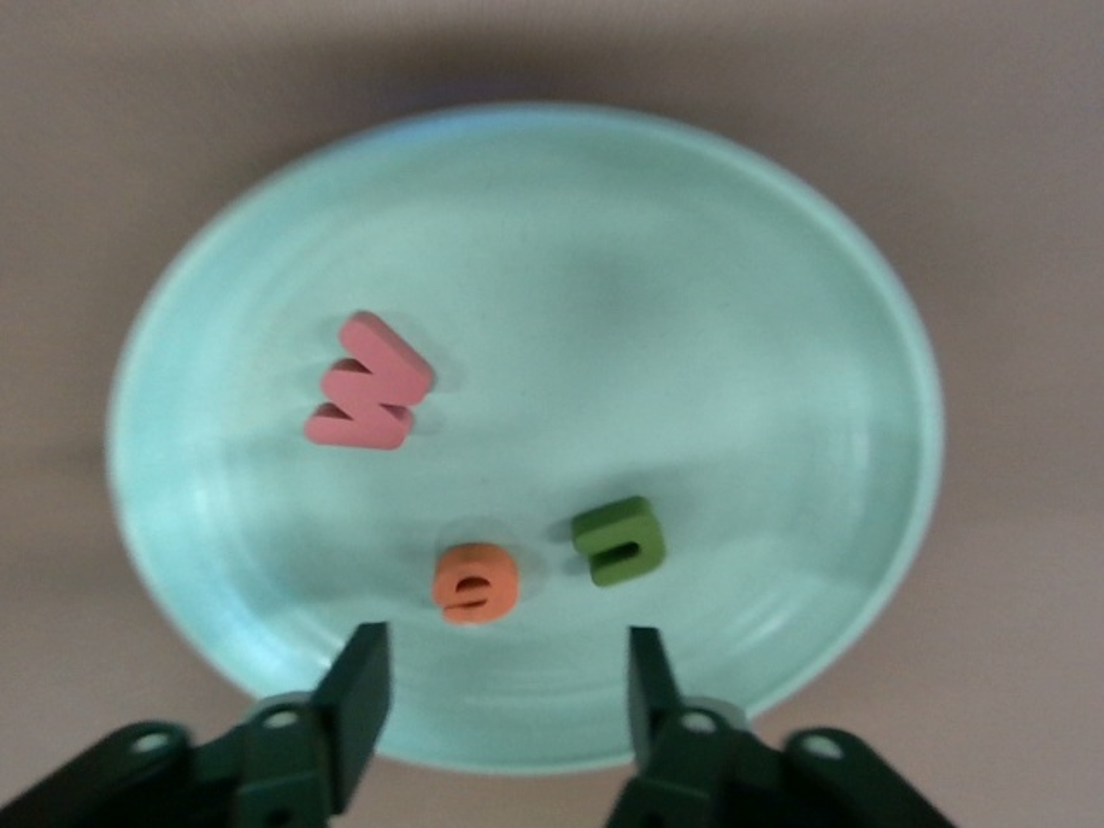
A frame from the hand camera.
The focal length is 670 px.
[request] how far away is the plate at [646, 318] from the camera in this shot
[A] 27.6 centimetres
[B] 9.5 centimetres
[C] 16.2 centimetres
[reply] [C] 16.2 centimetres
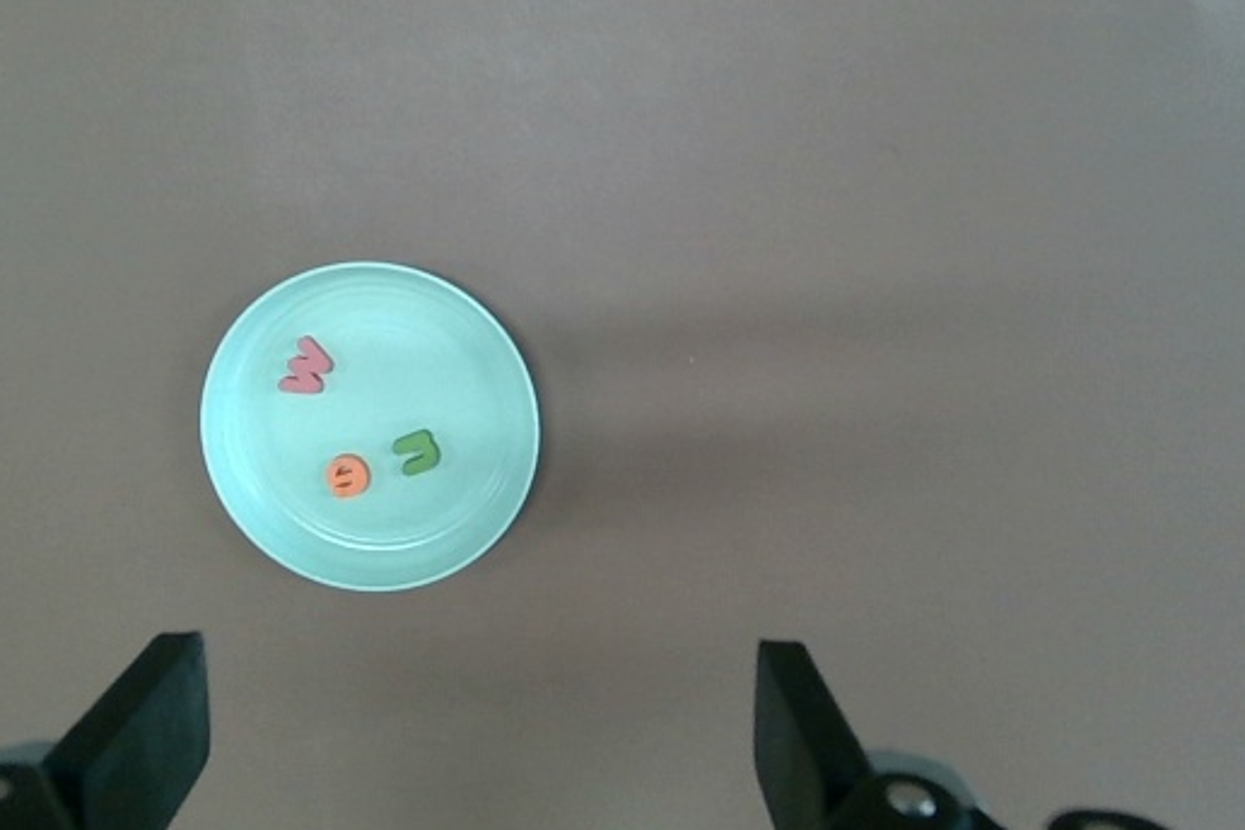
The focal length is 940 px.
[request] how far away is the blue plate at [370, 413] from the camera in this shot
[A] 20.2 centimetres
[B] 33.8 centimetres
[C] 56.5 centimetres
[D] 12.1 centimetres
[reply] [C] 56.5 centimetres
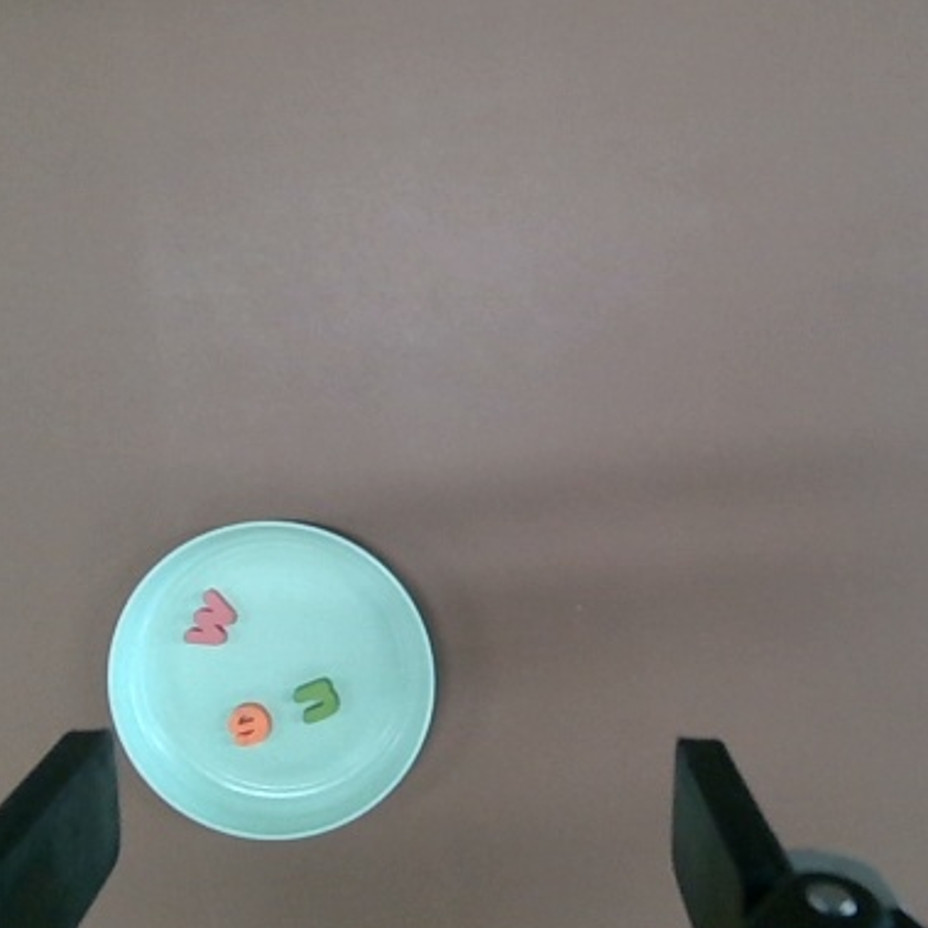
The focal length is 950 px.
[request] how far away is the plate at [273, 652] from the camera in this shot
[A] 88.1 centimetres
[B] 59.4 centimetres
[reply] [B] 59.4 centimetres
